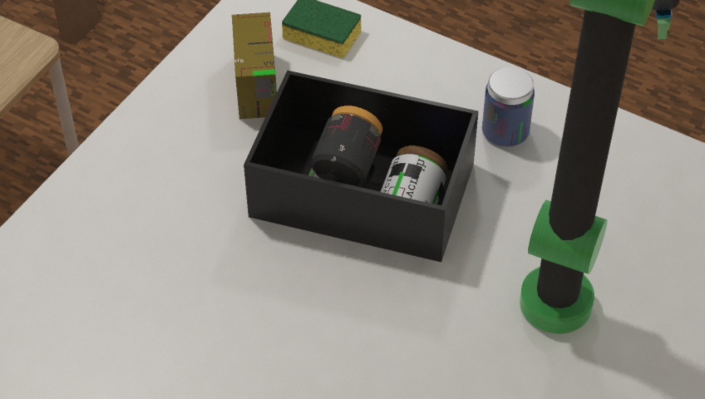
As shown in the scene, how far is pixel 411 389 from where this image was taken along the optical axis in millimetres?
2016

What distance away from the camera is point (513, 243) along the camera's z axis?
2.177 metres

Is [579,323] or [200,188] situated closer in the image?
[579,323]

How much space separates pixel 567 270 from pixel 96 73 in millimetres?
2025

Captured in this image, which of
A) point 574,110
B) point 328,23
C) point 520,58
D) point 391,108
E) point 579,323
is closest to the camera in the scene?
point 574,110

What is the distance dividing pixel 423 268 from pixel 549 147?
0.313 metres

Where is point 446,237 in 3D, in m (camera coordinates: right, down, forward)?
(0.138, 0.055, 2.152)

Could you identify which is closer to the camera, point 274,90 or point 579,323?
point 579,323

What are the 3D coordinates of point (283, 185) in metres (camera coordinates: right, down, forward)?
(-0.099, -0.020, 2.129)

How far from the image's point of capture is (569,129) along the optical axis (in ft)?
5.968

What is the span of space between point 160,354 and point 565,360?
565mm

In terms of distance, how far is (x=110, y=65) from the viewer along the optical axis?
12.316 feet

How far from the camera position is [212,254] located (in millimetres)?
2166

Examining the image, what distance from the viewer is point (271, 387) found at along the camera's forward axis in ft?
6.621

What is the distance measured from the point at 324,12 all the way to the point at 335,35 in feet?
0.186

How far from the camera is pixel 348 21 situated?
2.429 meters

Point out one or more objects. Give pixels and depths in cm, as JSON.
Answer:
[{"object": "box", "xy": [253, 64], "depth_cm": 228.4}]

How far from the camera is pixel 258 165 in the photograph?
83.43 inches
